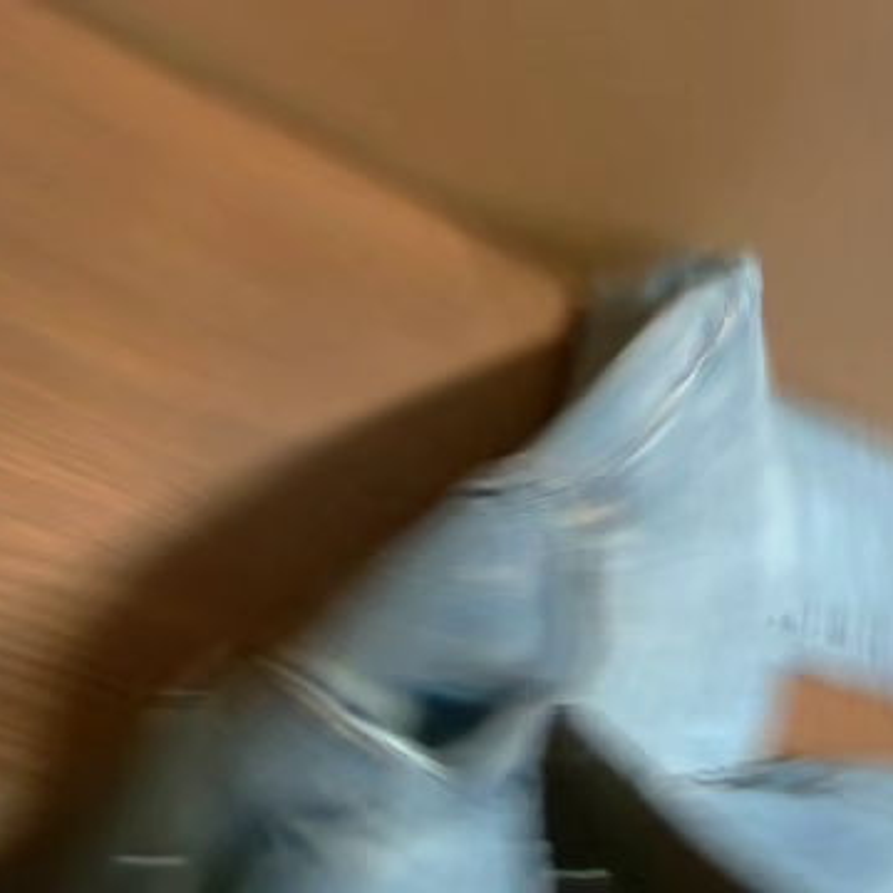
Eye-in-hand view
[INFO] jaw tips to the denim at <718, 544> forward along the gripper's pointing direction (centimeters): 29.3
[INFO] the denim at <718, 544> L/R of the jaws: right
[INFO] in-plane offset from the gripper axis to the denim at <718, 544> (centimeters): 18.6 to the right, 16.2 down
